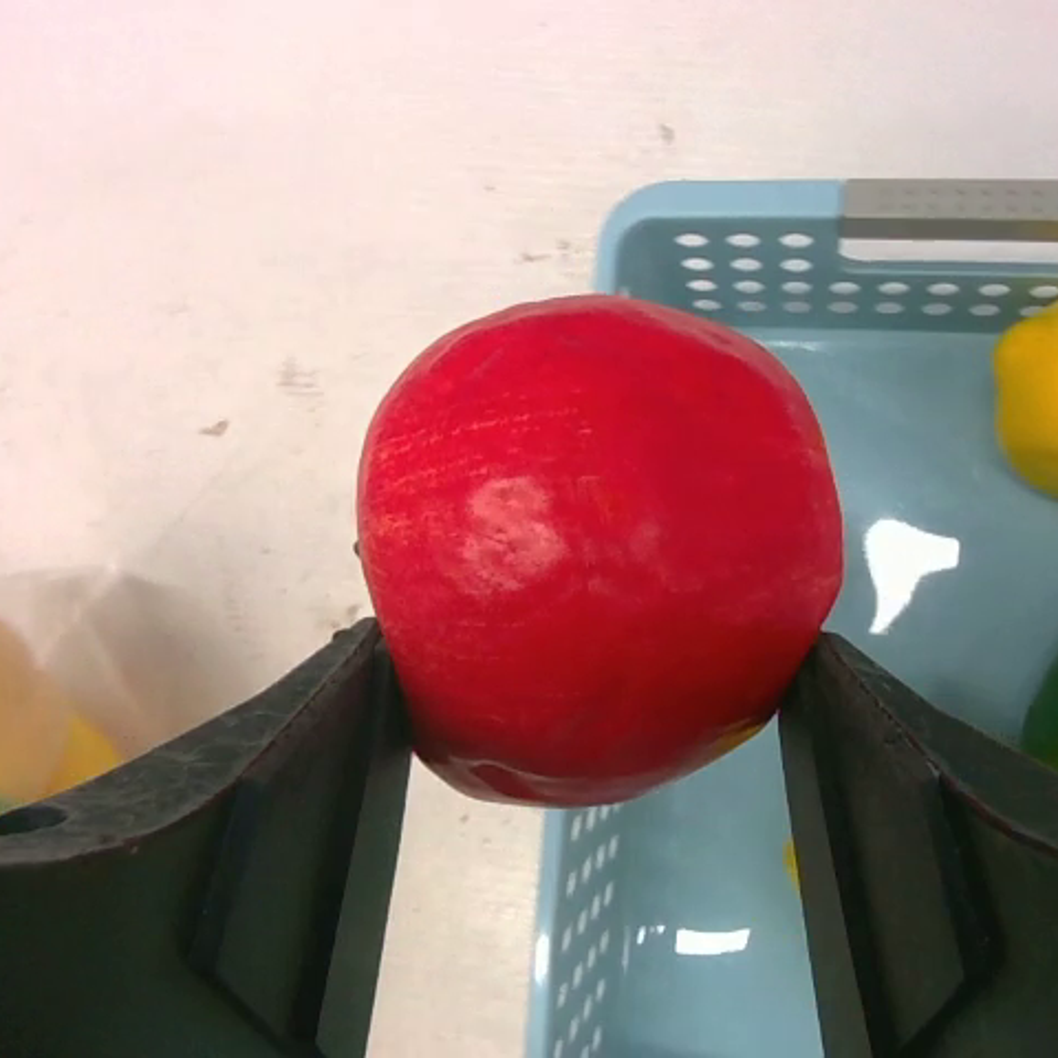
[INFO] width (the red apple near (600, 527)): 6.3 cm
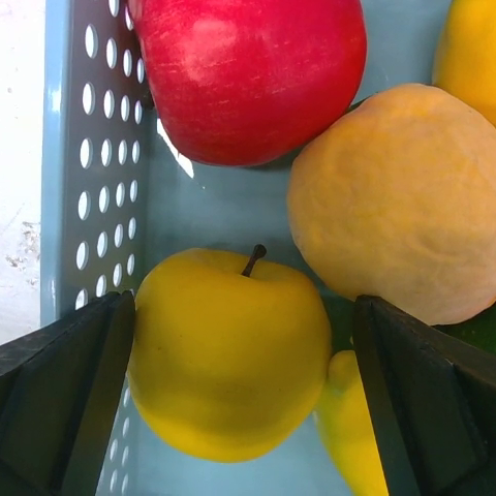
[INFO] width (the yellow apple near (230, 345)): 6.7 cm
